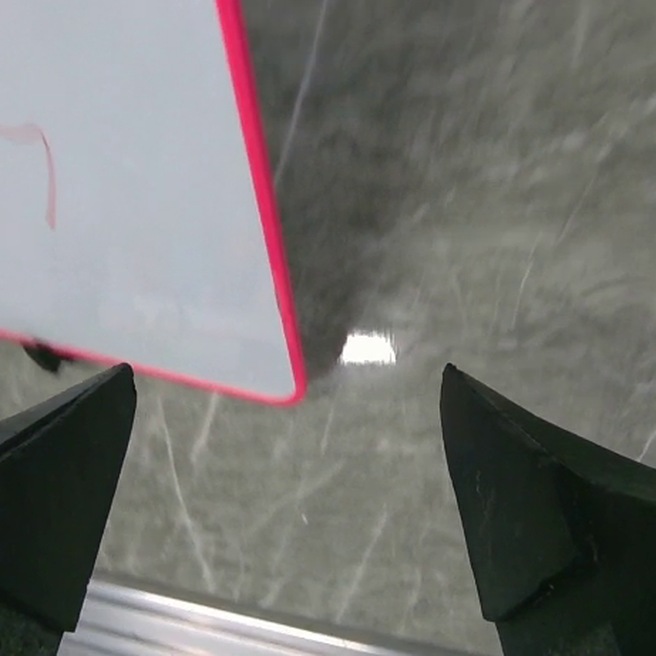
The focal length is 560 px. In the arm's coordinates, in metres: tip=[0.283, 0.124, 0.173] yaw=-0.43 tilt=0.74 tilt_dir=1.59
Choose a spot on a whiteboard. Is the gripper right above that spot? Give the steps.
Whiteboard: pixel (54, 178)
Spot straight below the gripper: (411, 283)
Offset right in the image ≈ -0.127 m
Offset up in the image ≈ 0.054 m
Image right, in the arm's axes = (cos(yaw), sin(yaw)) = (cos(-0.43), sin(-0.43)) = (0.909, -0.417)
Image up, in the arm's axes = (-sin(yaw), cos(yaw)) = (0.417, 0.909)
Move = offset right × image right + offset up × image up = -0.127 × (0.909, -0.417) + 0.054 × (0.417, 0.909) = (-0.093, 0.102) m
New position = tip + move = (0.283, 0.124) + (-0.093, 0.102) = (0.190, 0.226) m
Distance to move = √((-0.093)² + 0.102²) = 0.138 m
Lined up (within 0.02 m)? 0.138 ≥ 0.02, so no
